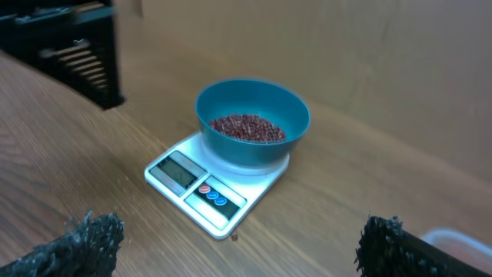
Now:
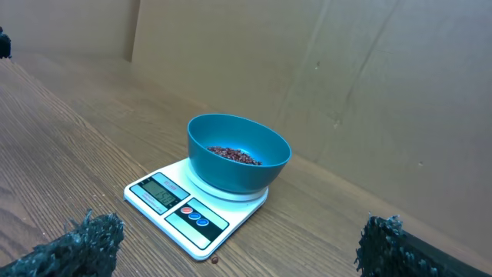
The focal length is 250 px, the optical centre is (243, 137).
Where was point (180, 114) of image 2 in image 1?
[197, 75]
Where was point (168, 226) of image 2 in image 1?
[188, 208]
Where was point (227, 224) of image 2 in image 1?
[245, 201]
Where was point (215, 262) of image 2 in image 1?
[235, 239]
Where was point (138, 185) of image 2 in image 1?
[157, 166]
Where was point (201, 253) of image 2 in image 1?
[220, 233]
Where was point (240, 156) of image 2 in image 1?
[257, 124]
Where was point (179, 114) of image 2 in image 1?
[196, 75]
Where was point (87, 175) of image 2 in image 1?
[110, 159]
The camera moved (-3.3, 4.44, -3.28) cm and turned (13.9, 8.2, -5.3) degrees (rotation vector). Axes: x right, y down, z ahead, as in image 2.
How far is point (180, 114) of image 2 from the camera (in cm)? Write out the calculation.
In image 1: (197, 75)
Lens distortion: small
Without the rotation = (197, 75) rotated by (-13.9, -8.2, 5.3) degrees = (164, 130)
Shift in x = 164 - 180 = -16 px
Pixels from centre = 164 - 243 = -79 px
Depth = (focal length * move right - pixels from centre * move ahead) / shift = (250 * (-3.3) - (-79) * (-3.28)) / (-16) = (-825 - 259.12) / (-16) = -1084.12 / (-16) = 67.8 cm
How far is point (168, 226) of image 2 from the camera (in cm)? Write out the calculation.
In image 1: (188, 208)
Lens distortion: small
Without the rotation = (188, 208) rotated by (-13.9, -8.2, 5.3) degrees = (130, 277)
Shift in y = 277 - 226 = 51 px
Pixels from centre = 277 - 137 = 140 px
Depth = (focal length * move down - pixels from centre * move ahead) / shift = (250 * 4.44 - 140 * (-3.28)) / 51 = (1110 - (-459.2)) / 51 = 1569.2 / 51 = 30.8 cm
